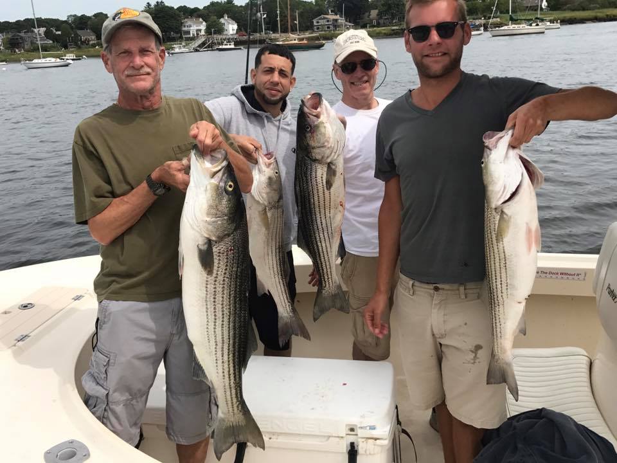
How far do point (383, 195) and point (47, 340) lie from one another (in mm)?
2178

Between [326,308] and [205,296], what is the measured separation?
972mm

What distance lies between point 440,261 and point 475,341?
440 mm

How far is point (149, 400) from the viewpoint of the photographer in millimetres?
3137

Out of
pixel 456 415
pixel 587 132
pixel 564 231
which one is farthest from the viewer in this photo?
pixel 587 132

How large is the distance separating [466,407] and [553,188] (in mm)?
11659

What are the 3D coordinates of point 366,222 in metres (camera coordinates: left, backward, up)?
(-0.37, -3.27, 0.06)

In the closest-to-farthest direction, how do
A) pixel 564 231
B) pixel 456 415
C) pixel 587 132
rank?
pixel 456 415 < pixel 564 231 < pixel 587 132

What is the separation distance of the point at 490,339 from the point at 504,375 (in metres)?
0.22

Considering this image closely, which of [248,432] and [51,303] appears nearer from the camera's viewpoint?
[248,432]

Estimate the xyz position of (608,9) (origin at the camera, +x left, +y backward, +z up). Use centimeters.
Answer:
(-223, -378, 165)

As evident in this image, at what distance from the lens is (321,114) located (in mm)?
2889

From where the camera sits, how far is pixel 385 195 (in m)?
2.79

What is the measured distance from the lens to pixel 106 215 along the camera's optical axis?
230cm

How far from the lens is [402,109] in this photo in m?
2.56

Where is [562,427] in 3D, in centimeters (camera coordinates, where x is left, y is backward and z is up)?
(-114, -229, -88)

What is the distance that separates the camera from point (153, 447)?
3189 mm

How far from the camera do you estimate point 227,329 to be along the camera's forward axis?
7.89ft

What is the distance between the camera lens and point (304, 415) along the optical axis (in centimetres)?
238

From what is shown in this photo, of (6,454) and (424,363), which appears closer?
(6,454)

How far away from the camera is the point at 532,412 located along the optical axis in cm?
250

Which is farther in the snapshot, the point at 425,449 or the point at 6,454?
the point at 425,449

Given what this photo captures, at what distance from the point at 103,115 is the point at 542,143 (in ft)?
53.3
